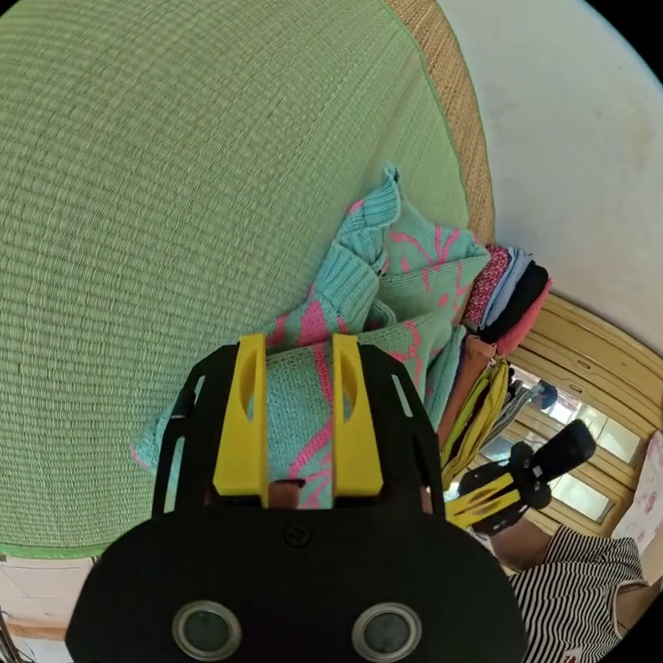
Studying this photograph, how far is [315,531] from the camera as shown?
0.045m

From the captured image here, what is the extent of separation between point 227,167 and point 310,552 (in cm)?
13.9

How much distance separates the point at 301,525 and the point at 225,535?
18 mm

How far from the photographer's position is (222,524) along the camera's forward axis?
43 mm

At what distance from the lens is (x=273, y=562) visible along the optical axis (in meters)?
0.038

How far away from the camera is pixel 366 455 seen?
7.0 cm

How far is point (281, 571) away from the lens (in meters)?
0.036

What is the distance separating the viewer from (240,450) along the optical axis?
0.066 m

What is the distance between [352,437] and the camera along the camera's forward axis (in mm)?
74

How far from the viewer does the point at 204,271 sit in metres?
0.104

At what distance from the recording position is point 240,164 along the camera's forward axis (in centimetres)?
9.6

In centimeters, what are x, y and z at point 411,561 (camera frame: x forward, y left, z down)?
(4.0, -2.0, 5.0)

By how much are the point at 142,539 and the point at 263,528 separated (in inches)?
1.21

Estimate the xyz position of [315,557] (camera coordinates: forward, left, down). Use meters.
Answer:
(0.040, 0.002, 0.048)

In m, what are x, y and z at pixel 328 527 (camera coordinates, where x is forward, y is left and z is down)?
(0.046, -0.001, 0.044)
